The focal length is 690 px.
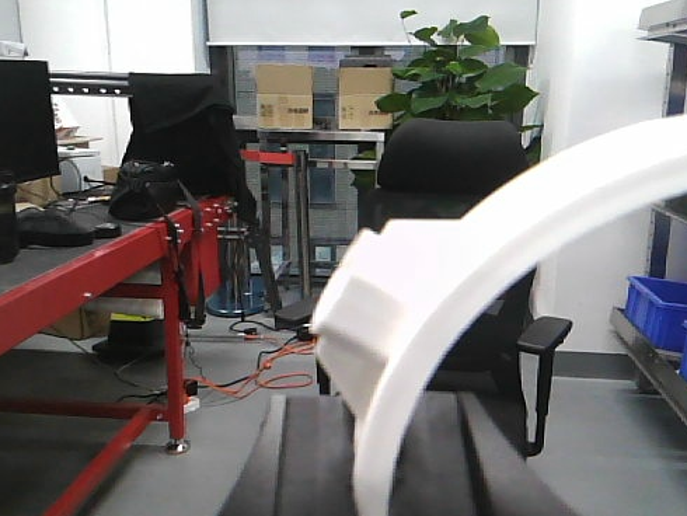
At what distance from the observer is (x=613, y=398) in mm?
2741

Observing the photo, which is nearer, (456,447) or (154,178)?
(456,447)

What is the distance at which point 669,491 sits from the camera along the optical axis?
214.2cm

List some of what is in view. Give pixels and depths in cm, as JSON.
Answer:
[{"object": "white arch", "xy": [553, 201], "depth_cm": 8.1}]

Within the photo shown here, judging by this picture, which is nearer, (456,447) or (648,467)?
(456,447)

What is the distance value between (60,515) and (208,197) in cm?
105.3

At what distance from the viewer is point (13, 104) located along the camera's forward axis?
5.481 ft

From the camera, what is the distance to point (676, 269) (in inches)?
109.30

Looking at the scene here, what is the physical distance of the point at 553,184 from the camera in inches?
3.34

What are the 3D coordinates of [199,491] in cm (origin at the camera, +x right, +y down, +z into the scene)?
(-43.3, 70.8, 212.8)

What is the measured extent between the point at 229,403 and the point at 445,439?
268.3cm

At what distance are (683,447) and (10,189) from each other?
2.224 metres

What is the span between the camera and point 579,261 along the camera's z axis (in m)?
2.843

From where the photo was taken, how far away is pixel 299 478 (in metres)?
0.086

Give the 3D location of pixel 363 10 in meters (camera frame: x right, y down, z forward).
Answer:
(0.110, -1.319, 3.696)

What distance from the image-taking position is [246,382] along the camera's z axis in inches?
112.41

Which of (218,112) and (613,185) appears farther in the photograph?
(218,112)

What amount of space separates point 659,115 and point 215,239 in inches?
69.68
